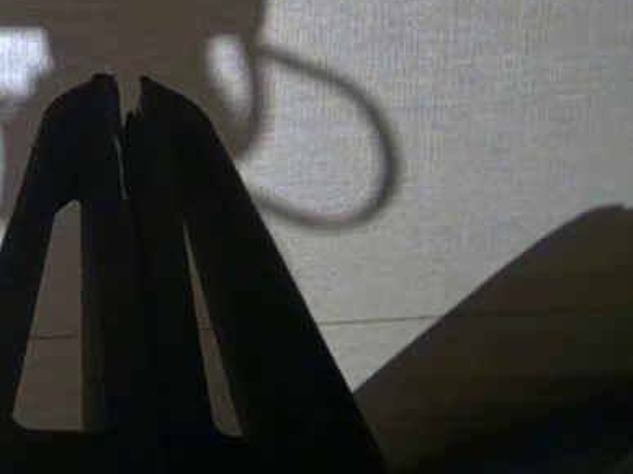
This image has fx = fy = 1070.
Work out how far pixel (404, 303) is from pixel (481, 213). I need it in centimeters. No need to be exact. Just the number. 6
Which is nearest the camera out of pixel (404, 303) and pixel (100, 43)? pixel (100, 43)
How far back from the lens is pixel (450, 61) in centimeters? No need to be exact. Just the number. 52
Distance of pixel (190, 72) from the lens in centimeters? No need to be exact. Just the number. 49
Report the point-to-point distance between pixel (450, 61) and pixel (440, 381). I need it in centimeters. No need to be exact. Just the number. 16
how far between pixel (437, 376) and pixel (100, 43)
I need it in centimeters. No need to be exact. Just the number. 24
